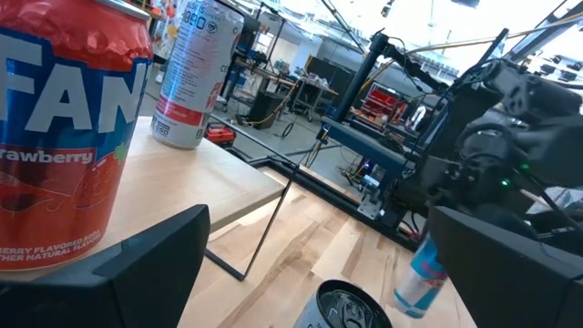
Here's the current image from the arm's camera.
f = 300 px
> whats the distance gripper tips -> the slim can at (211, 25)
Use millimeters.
247 millimeters
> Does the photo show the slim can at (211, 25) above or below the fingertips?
above
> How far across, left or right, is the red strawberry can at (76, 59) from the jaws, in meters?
left: 0.087 meters
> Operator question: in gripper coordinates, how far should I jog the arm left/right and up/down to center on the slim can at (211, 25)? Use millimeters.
left: 90 millimeters / up: 86 millimeters
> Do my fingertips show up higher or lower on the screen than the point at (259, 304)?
higher
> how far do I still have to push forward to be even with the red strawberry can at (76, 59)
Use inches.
0.5 inches
